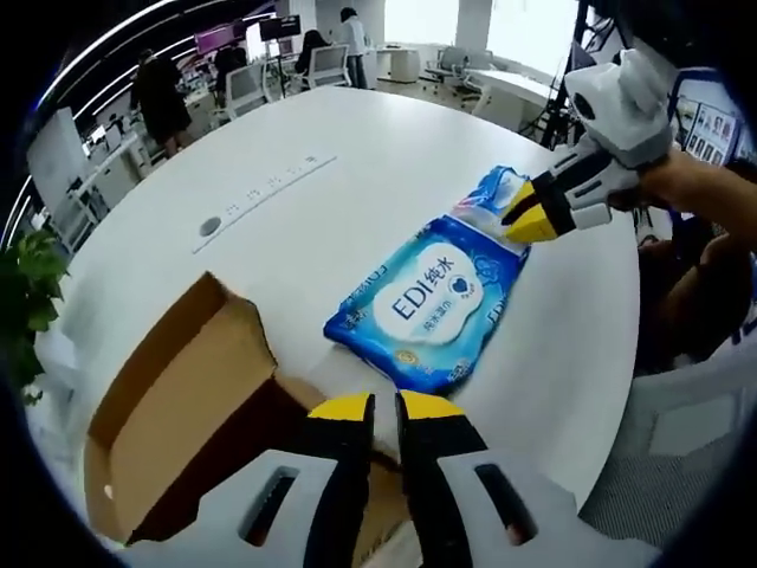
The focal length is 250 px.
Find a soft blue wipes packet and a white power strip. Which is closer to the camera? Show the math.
Soft blue wipes packet: pixel (421, 318), depth ≈ 19.9 cm
White power strip: pixel (217, 224), depth ≈ 31.2 cm
Comparison: 19.9 < 31.2
Closer to the camera: soft blue wipes packet
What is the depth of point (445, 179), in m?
0.364
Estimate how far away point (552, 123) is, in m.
0.555
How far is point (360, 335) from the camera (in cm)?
18.9
